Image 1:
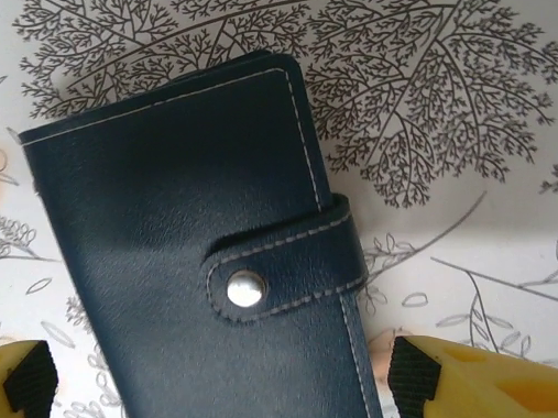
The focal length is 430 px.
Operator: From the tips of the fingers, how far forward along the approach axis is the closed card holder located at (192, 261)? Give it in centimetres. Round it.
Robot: 2 cm
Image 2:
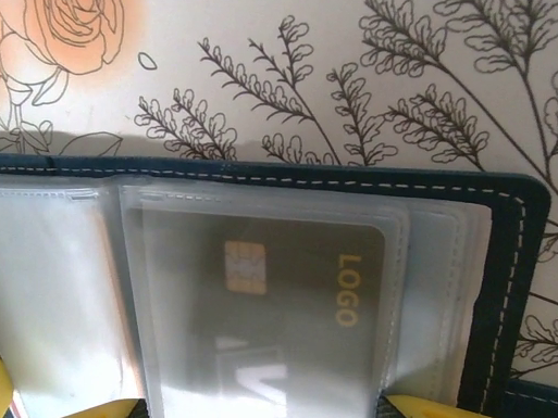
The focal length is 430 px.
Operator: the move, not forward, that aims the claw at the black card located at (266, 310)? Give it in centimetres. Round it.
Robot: Right by 0 cm; up by 2 cm
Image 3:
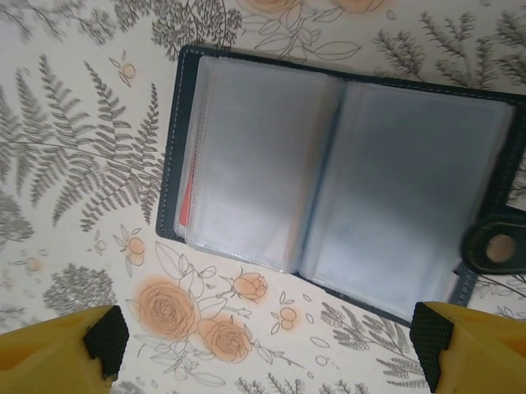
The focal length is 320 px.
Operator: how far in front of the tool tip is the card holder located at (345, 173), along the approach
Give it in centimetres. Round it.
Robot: 7 cm
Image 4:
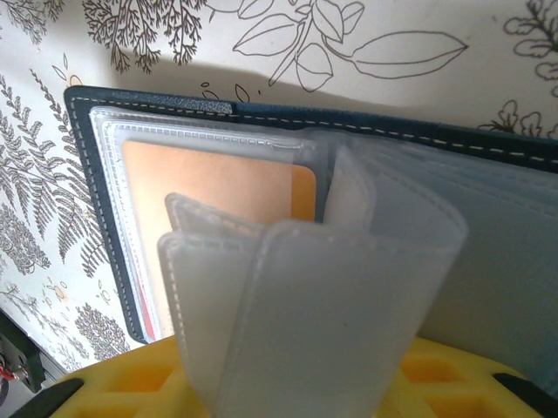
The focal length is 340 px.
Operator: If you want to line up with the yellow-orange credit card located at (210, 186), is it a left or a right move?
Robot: Left
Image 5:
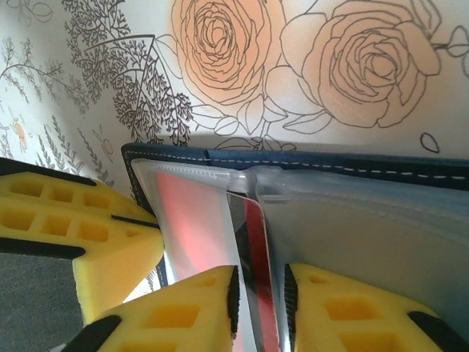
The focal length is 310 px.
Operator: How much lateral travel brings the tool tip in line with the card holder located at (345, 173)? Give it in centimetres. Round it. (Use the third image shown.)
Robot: Right by 4 cm
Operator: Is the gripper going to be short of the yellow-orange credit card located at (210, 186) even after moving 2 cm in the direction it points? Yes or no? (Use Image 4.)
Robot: No
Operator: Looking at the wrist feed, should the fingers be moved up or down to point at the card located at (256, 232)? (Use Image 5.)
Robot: Up
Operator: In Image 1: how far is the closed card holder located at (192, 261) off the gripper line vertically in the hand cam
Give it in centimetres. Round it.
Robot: Up by 1 cm
